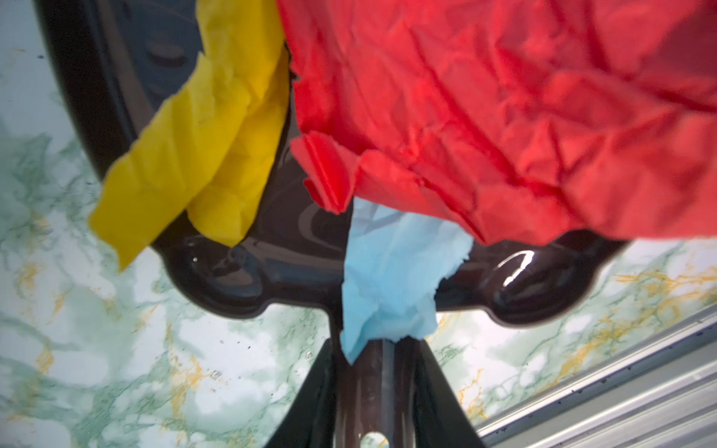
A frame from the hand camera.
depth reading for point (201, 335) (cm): 17.6
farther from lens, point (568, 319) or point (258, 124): point (568, 319)
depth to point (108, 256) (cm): 15.9
